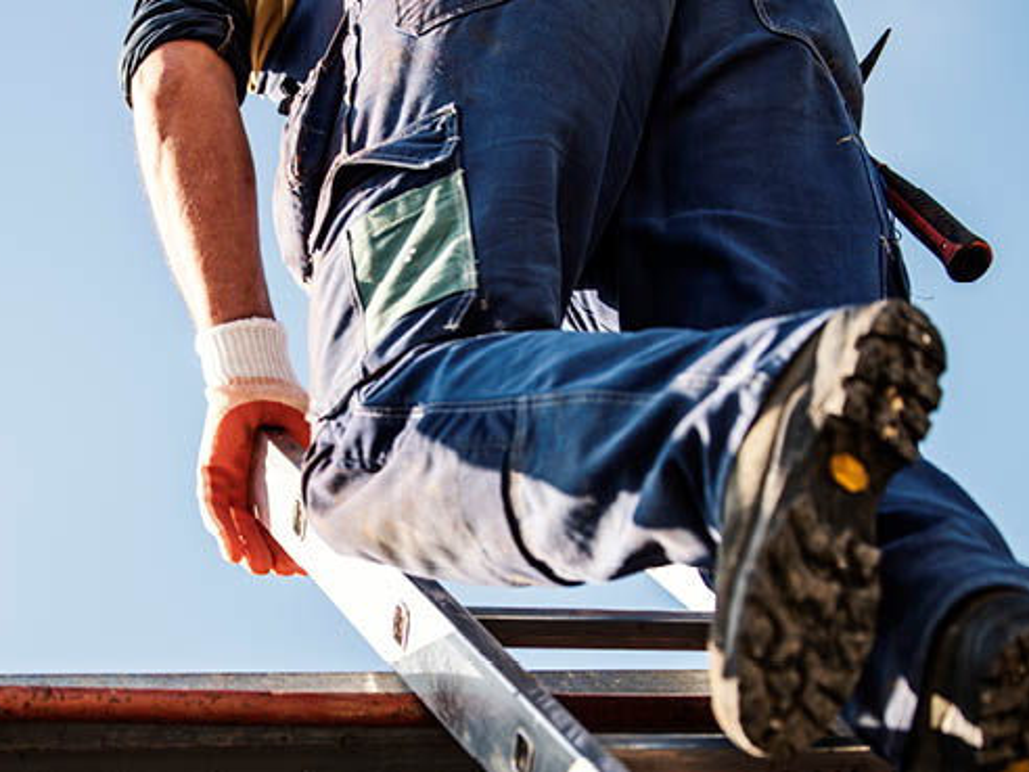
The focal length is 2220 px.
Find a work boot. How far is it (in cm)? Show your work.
Position in the image: (814, 524)
Edge pixels: (751, 750), (881, 302)
Size in pixels = √((881 − 751)² + (750 − 302)²) = 466 px
Real size ≈ 29.4 cm
Distance from the camera = focal length × real size / size in pixels = 2220 × 29.4 / 466 = 140.1 cm
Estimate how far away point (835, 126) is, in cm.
200.1
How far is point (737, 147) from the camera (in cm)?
196.3
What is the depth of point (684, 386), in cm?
147.8
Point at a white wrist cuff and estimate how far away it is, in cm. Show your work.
Position in the image: (245, 352)
Edge pixels: (197, 352), (289, 356)
Size in pixels = √((289 − 197)² + (356 − 352)²) = 92 px
Real size ≈ 8.4 cm
Distance from the camera = focal length × real size / size in pixels = 2220 × 8.4 / 92 = 202.7 cm
